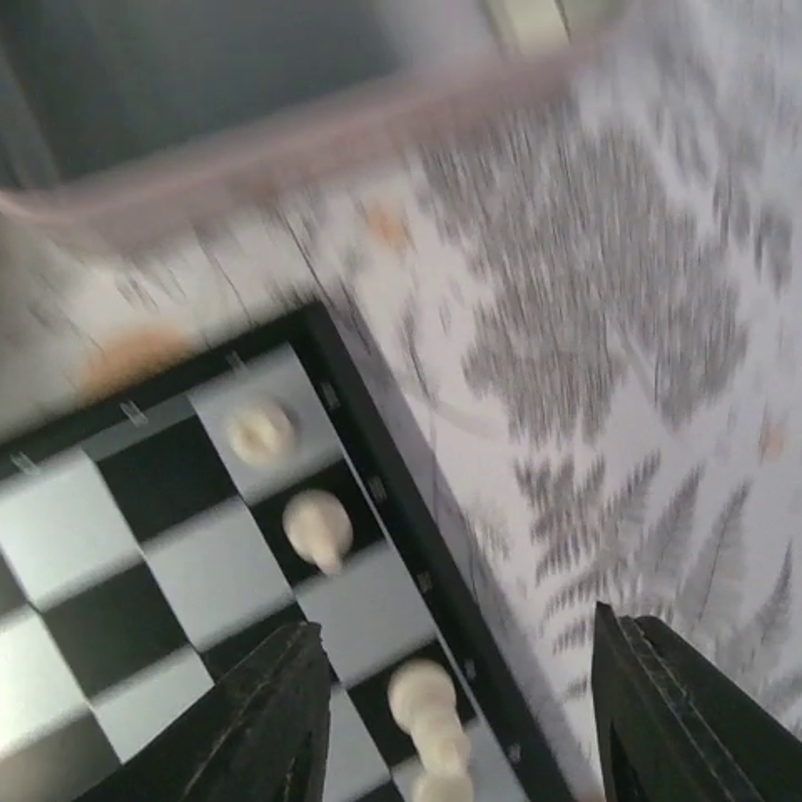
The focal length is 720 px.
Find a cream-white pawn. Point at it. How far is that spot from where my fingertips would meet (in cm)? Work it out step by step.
Where the fingertips would meet: at (475, 662), depth ≈ 9.5 cm
Cream-white pawn: at (318, 527), depth ≈ 20.8 cm
Forward = object depth - fingertip depth = 20.8 - 9.5 = 11.3 cm
Right of the fingertips ≈ -4.3 cm
Down from the fingertips ≈ 0.1 cm
Total distance = √(forward² + right² + down²) = √(11.3² + (-4.3)² + 0.1²) = 12.1 cm
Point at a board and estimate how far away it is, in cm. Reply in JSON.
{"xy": [7, 619], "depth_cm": 19.6}
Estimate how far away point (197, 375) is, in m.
0.21
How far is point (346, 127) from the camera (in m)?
0.18
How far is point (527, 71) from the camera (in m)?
0.20
